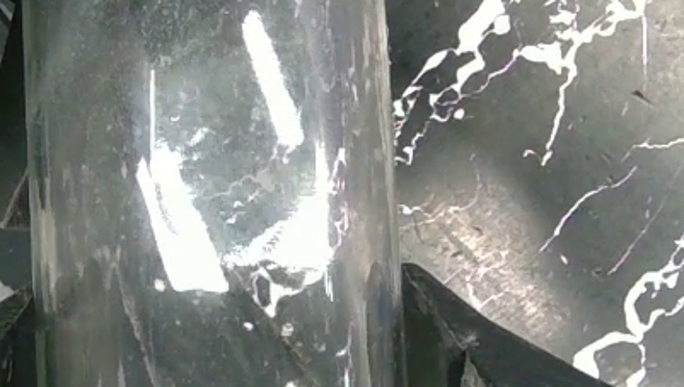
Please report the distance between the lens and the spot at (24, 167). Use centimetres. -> The spot at (24, 167) sits about 15.1 cm away.
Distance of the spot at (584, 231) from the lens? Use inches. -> Around 13.1 in.
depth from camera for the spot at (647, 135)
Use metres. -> It's 0.321 m away.
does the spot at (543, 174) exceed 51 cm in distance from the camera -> No
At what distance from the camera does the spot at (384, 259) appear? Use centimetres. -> I'd say 12.1 cm.
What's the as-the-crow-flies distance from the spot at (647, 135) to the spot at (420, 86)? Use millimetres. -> I get 99 mm.
